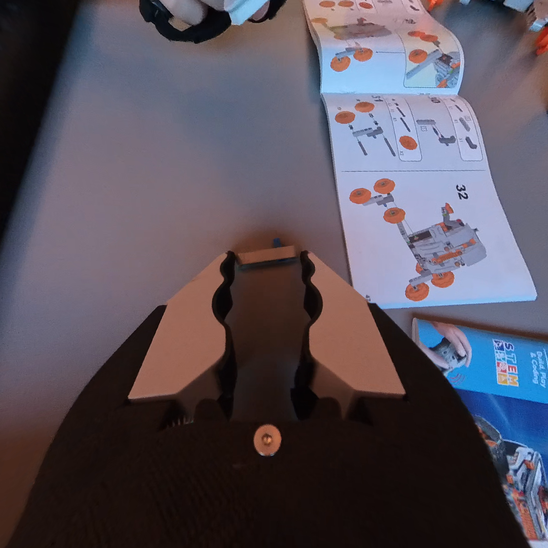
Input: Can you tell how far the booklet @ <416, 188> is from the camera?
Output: roughly 179mm
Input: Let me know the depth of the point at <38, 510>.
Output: roughly 43mm
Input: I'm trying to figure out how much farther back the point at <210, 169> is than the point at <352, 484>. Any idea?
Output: roughly 130mm
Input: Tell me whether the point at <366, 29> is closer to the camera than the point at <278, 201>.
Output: no
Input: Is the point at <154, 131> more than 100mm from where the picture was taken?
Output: yes
